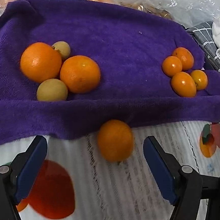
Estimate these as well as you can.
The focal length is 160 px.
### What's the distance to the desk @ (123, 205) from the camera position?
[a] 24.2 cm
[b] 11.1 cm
b

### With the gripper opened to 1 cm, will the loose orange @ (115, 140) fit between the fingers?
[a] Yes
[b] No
b

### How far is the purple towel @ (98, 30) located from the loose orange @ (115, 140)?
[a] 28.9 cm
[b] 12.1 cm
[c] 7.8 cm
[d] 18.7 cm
d

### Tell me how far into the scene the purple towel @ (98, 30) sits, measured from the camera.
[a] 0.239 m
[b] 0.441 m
a

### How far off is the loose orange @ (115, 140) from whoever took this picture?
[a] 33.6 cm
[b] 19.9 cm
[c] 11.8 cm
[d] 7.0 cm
c

